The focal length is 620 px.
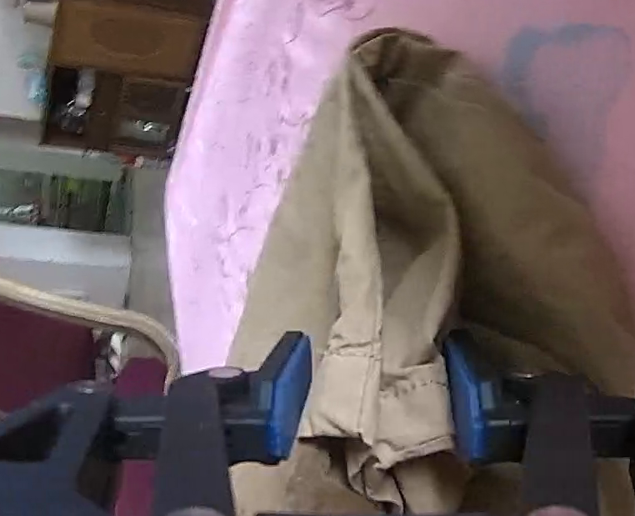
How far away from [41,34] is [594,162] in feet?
9.45

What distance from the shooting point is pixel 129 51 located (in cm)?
234.7

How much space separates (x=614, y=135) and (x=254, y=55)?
0.34 metres

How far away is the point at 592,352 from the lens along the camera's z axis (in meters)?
0.15

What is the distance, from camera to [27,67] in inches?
103.55

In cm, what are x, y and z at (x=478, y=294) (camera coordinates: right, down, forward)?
(4.4, 1.0, 16.5)

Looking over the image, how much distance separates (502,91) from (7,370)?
78.7 centimetres

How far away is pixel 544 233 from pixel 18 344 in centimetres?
73.4

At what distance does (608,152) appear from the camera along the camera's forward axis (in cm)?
15.7

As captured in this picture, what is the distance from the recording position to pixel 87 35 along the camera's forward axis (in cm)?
224.0

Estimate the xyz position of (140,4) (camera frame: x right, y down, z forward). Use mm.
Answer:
(-720, -980, 2218)

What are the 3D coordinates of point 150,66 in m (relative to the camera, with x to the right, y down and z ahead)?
(-0.711, -0.784, 2.423)

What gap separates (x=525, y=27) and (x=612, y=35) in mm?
39

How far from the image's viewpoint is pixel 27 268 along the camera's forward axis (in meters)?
3.73

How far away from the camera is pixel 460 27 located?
0.724 feet

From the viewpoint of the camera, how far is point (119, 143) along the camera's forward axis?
107.26 inches

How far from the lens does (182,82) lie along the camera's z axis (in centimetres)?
252.5
